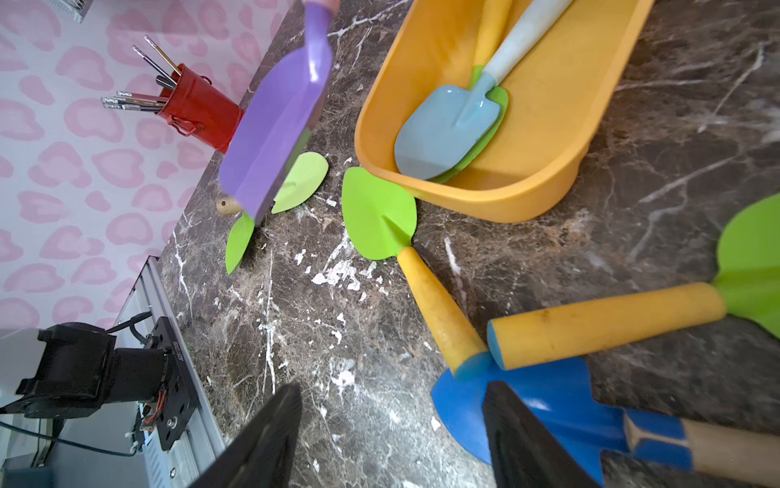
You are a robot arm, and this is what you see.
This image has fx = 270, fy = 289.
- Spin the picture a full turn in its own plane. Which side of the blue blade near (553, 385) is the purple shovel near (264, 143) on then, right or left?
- left
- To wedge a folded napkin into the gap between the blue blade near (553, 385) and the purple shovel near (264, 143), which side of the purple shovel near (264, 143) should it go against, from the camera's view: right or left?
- right
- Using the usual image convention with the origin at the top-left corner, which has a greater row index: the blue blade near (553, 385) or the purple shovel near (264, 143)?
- the blue blade
